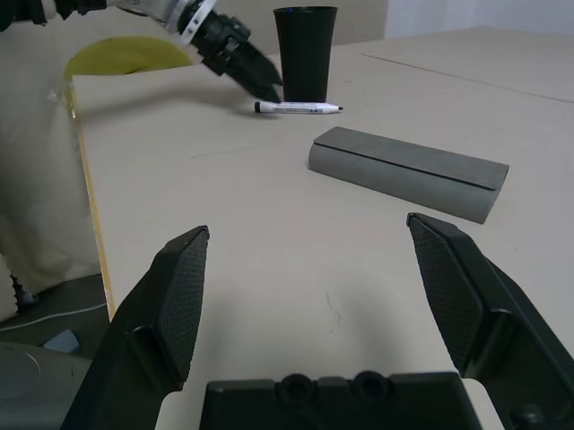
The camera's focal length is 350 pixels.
pixel (368, 173) or pixel (227, 279) nearer to camera
Pixel (227, 279).
Is pixel (272, 96) or pixel (64, 248) the nearer one?
Pixel (272, 96).
Which is further into the scene, pixel (226, 347) or the case at (409, 171)?
The case at (409, 171).
